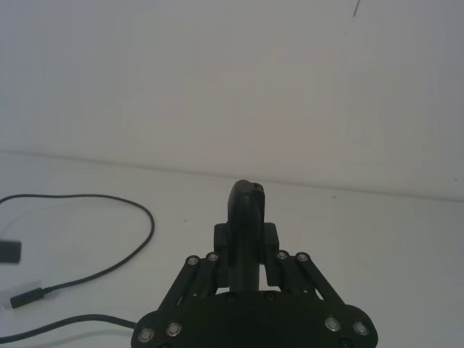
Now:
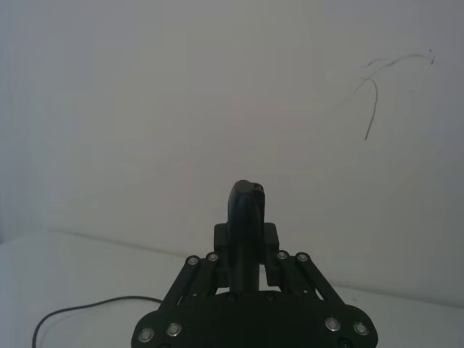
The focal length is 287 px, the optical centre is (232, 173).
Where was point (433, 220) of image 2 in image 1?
[417, 109]
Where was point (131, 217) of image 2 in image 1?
[91, 129]
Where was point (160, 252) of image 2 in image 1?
[127, 166]
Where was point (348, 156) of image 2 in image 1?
[331, 39]
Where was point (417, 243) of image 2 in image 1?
[400, 136]
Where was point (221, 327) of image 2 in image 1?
on the gripper
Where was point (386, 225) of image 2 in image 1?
[368, 119]
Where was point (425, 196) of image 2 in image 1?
[412, 82]
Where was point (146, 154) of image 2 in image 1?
[101, 50]
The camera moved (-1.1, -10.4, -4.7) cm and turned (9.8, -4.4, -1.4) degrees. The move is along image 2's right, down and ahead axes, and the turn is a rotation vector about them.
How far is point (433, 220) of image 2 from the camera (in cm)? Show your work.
Same point in image 1: (417, 109)
Lens distortion: small
Corrected for the turn = (417, 109) rotated by (-9.8, 4.4, 1.4) degrees = (446, 162)
Parallax in y = 162 - 220 = -58 px
Pixels from centre = 162 - 173 = -11 px
Depth = (focal length × move down - pixels from centre × move ahead) / parallax = (287 × (-10.4) - (-11) × (-4.7)) / (-58) = (-2984.8 - 51.7) / (-58) = -3036.5 / (-58) = 52.4 cm
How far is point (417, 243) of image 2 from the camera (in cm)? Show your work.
Same point in image 1: (400, 136)
Lens distortion: small
Corrected for the turn = (400, 136) rotated by (-9.8, 4.4, 1.4) degrees = (430, 189)
Parallax in y = 189 - 243 = -54 px
Pixels from centre = 189 - 173 = 16 px
Depth = (focal length × move down - pixels from centre × move ahead) / parallax = (287 × (-10.4) - 16 × (-4.7)) / (-54) = (-2984.8 - (-75.2)) / (-54) = -2909.6 / (-54) = 53.9 cm
